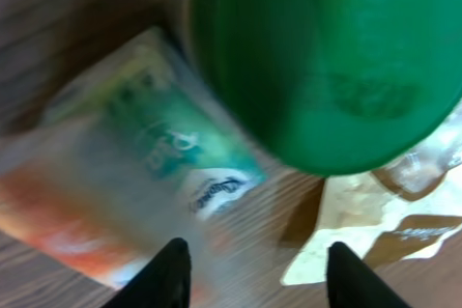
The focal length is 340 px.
- Is the green packet located at [193, 152] right of the gripper or left of it?
[a] right
[b] left
- [b] left
- According to the camera on the gripper, do we move up or down to point at the green packet located at [193, 152]?
[a] down
[b] up
- [b] up
